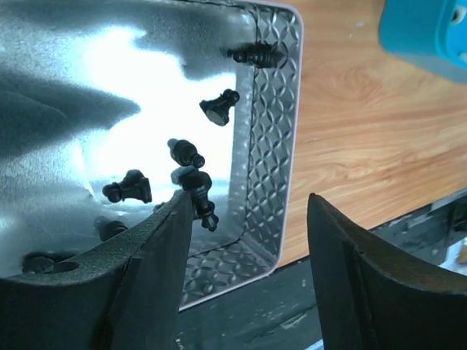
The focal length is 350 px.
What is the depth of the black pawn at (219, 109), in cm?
22.6
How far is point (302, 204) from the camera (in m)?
0.315
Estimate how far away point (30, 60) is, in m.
0.168
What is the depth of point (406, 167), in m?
0.399
